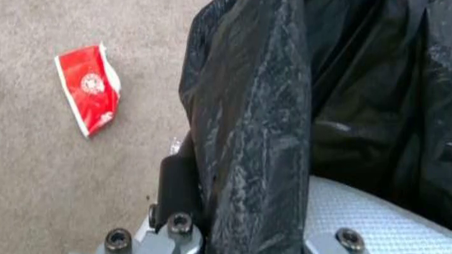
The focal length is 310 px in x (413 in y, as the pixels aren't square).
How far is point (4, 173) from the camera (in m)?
0.48
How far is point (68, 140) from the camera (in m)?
0.55
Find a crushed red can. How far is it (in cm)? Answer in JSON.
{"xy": [88, 80], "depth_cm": 59.5}
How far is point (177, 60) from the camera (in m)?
0.75
